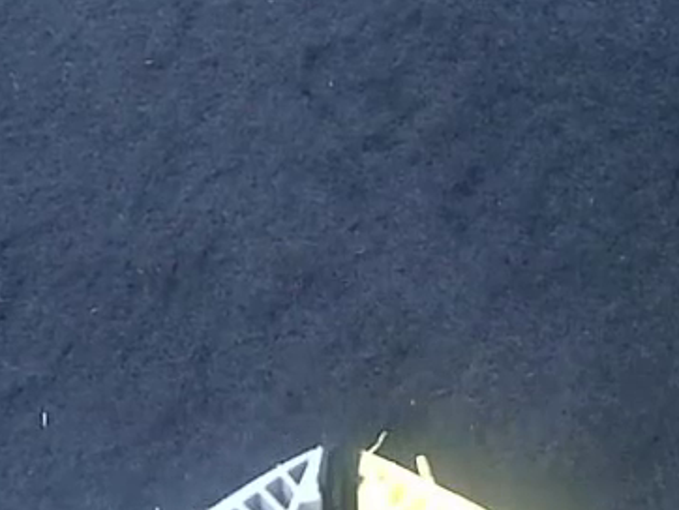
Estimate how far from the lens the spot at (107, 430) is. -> 20.8 cm.
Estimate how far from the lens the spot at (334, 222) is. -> 23.1 cm.
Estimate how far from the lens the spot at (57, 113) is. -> 26.1 cm.
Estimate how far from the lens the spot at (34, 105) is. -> 26.4 cm.
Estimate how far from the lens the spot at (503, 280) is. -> 21.6 cm.
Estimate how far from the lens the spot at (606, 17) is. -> 25.6 cm.
